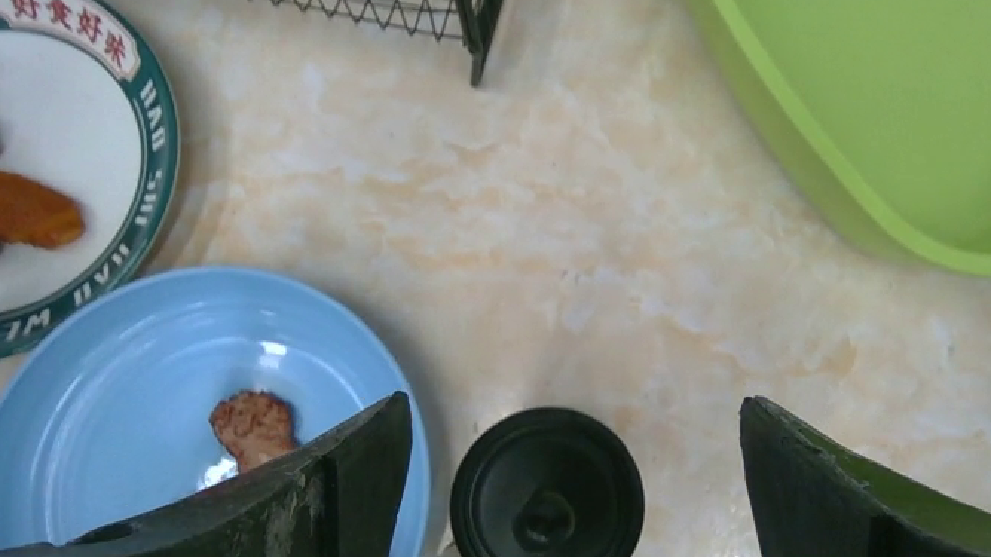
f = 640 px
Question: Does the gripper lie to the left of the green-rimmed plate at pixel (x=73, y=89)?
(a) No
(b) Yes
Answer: a

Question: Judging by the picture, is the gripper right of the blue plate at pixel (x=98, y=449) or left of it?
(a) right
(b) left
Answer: a

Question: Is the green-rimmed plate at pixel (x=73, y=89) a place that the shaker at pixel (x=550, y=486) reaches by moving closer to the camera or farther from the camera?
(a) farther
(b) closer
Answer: a

